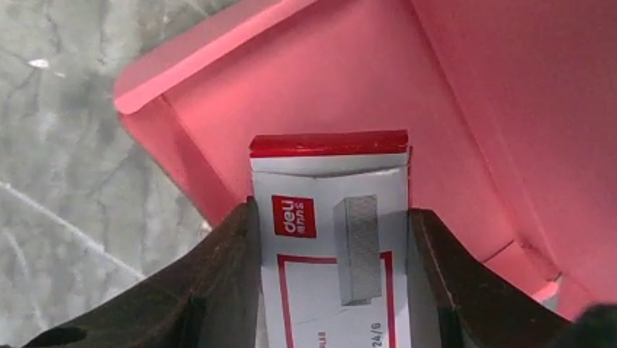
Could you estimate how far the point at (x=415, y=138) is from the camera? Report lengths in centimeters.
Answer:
approximately 20 cm
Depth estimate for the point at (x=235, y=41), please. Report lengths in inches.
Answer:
approximately 6 in
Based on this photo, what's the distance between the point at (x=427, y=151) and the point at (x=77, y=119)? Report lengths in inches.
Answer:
approximately 4 in
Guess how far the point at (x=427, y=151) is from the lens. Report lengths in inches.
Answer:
approximately 8 in
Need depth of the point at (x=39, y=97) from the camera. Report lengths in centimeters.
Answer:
approximately 18 cm
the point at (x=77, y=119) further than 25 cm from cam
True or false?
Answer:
false
